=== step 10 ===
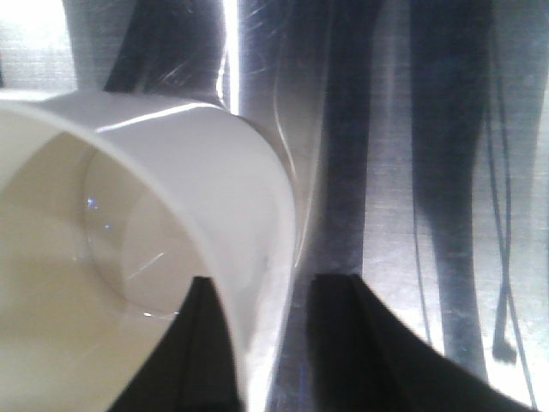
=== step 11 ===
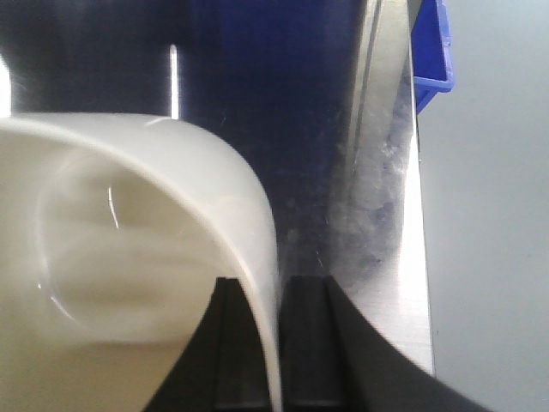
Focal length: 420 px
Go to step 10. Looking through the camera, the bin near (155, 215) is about 20.7 centimeters away.
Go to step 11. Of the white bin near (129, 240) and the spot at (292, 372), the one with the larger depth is the white bin near (129, 240).
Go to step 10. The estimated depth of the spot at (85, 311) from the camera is 19.7 centimeters.
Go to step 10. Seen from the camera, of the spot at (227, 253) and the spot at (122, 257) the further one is the spot at (122, 257).
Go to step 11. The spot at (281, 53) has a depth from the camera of 36.6 centimeters.
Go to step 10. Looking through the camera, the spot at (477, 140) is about 17.0 centimeters away.
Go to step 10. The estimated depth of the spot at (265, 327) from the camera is 19.1 centimeters.
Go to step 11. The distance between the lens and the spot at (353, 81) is 34.9 centimeters.
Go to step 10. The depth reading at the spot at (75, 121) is 7.3 centimeters.
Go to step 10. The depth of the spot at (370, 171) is 18.1 centimeters.
